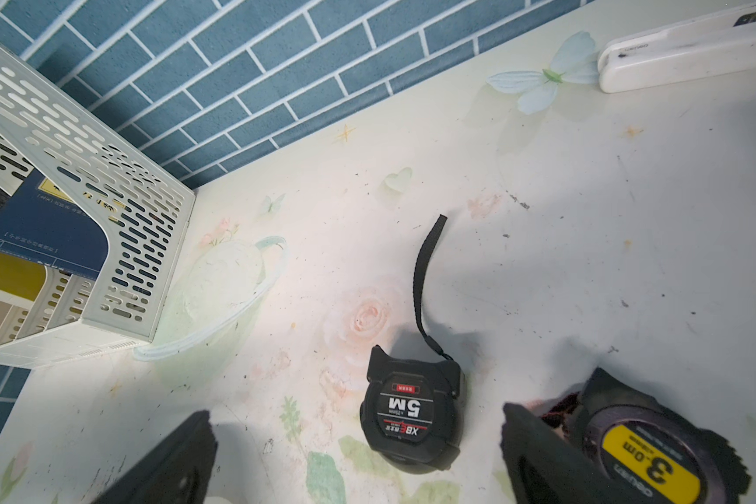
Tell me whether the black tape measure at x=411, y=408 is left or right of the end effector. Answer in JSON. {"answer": "right"}
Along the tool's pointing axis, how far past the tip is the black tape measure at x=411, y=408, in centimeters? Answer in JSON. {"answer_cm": 7.2}
